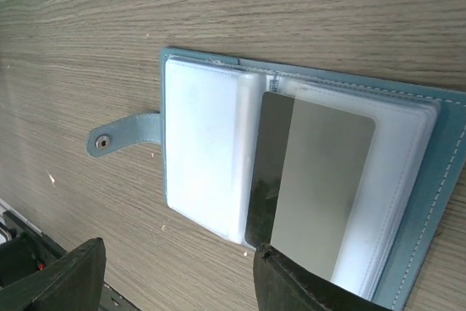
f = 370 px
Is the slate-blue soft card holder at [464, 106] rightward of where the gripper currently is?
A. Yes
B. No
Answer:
A
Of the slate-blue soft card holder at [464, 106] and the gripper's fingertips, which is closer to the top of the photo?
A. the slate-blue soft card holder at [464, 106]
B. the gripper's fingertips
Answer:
A
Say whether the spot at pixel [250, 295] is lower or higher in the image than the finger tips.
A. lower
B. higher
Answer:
A
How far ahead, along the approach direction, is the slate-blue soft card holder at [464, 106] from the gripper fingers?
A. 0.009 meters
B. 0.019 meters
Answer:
B
